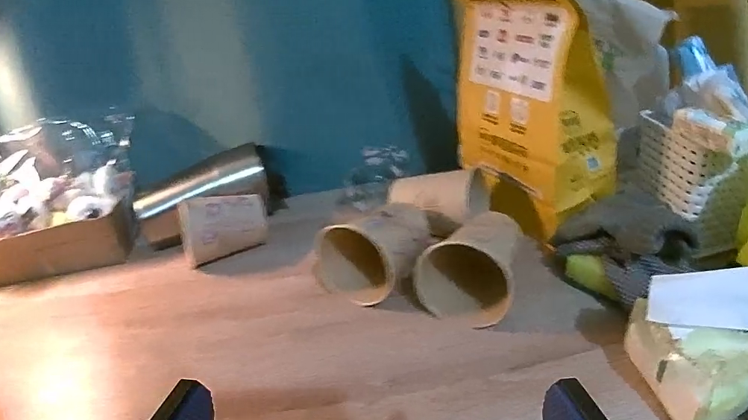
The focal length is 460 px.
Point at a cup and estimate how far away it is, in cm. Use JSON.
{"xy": [394, 236], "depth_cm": 36.0}
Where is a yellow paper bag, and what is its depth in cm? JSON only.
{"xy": [535, 118], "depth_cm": 36.6}
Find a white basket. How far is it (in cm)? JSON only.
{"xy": [692, 179], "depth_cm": 32.0}
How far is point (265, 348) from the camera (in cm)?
34.2
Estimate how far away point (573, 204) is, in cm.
39.2
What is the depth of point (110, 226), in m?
0.452
